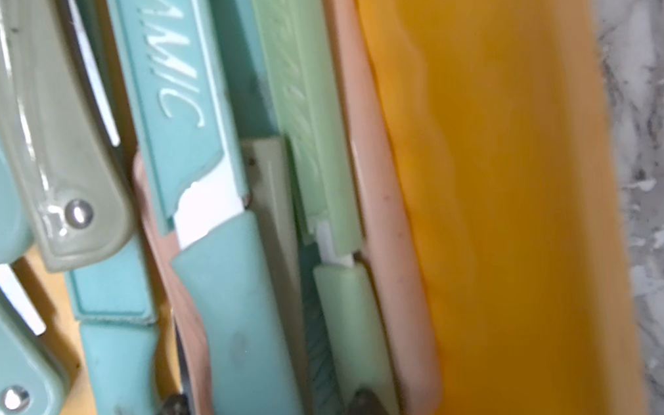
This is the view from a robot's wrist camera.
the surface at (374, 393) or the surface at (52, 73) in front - The surface at (52, 73).
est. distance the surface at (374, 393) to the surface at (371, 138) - 50 mm.
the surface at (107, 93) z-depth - 84 mm.
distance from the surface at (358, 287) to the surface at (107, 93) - 64 mm.
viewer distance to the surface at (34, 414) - 101 mm.
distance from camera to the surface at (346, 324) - 95 mm.
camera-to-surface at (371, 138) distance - 96 mm.
